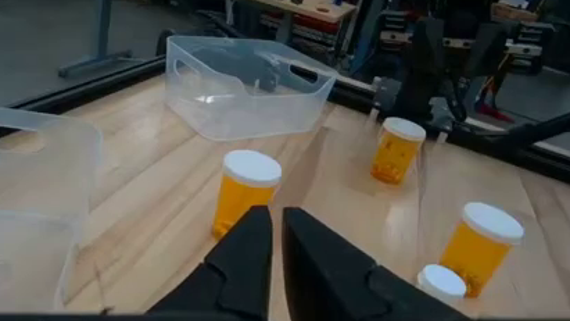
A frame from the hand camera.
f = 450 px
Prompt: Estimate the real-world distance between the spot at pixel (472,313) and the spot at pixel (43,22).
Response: About 379.9 centimeters.

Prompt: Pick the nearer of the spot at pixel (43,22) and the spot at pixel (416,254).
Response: The spot at pixel (416,254).

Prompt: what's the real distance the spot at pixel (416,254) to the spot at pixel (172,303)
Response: About 38.3 centimeters.

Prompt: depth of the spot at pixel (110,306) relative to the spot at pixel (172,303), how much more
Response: About 20.4 centimeters.

